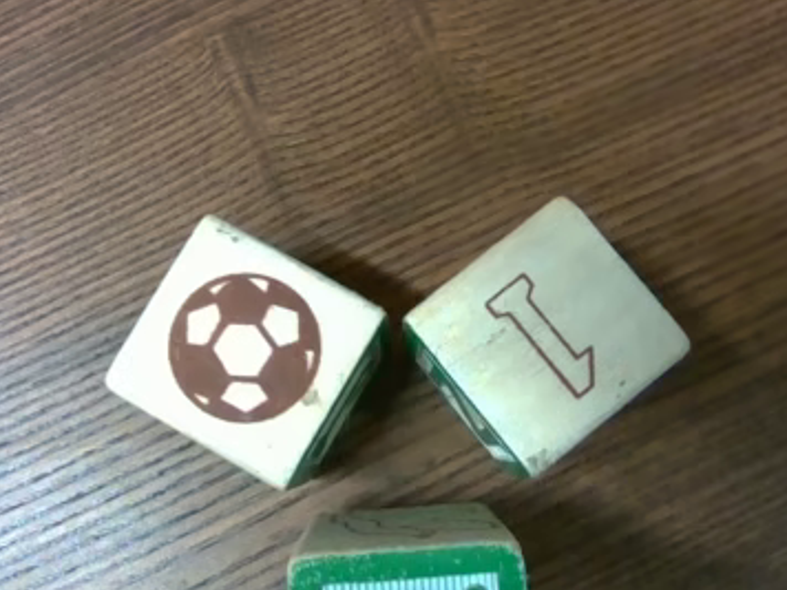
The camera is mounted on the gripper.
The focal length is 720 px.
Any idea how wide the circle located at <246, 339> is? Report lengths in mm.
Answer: 21 mm
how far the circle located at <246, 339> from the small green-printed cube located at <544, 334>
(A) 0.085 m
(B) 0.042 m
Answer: B
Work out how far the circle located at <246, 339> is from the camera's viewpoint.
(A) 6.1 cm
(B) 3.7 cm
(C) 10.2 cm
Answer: C
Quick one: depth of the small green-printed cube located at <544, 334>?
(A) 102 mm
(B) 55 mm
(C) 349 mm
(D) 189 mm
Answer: A
